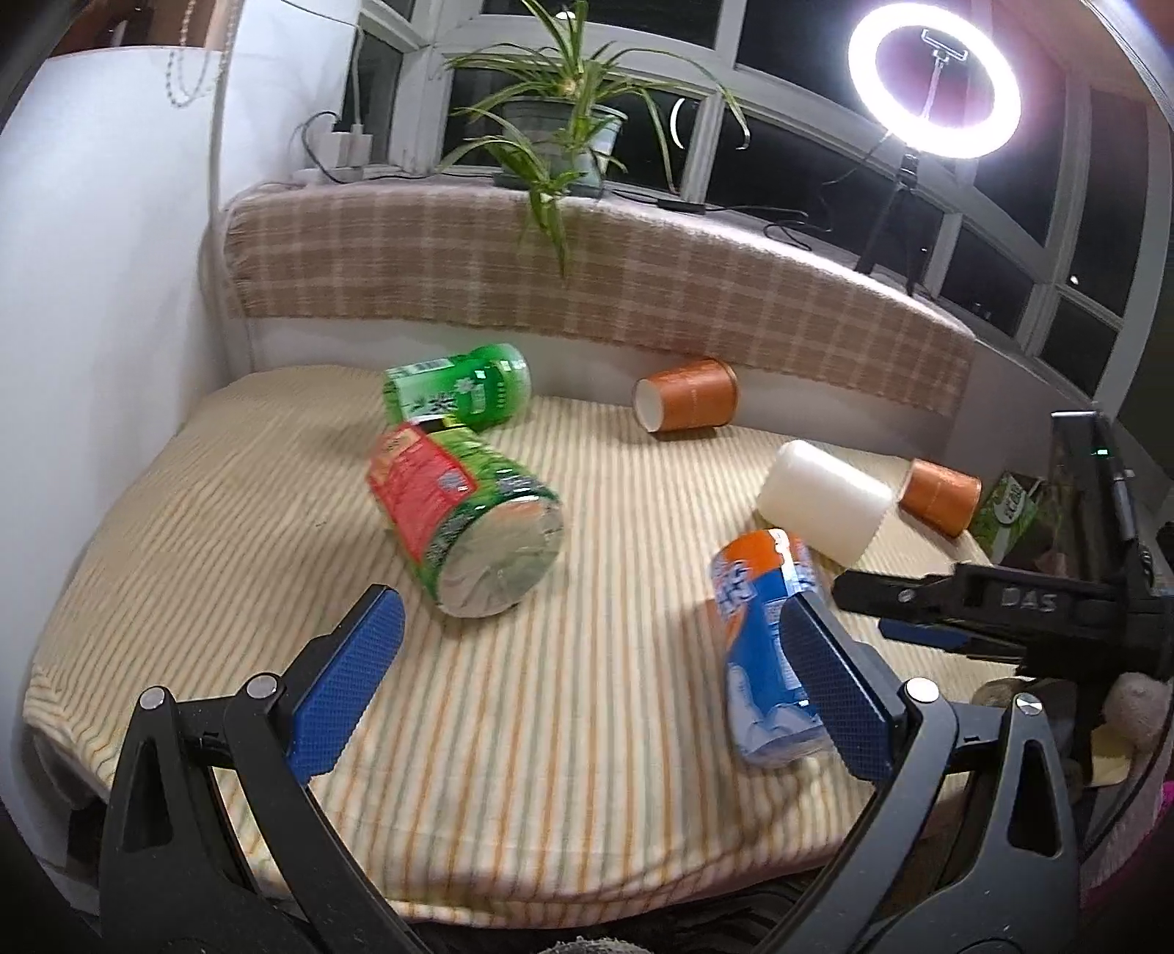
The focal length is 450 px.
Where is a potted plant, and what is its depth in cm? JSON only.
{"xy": [540, 117], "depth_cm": 39.1}
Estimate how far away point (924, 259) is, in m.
1.083
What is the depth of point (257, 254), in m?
0.343
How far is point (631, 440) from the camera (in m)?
0.411
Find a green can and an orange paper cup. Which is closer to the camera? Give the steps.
Green can: pixel (478, 525), depth ≈ 19.4 cm
Orange paper cup: pixel (695, 395), depth ≈ 40.3 cm
Comparison: 19.4 < 40.3
Answer: green can
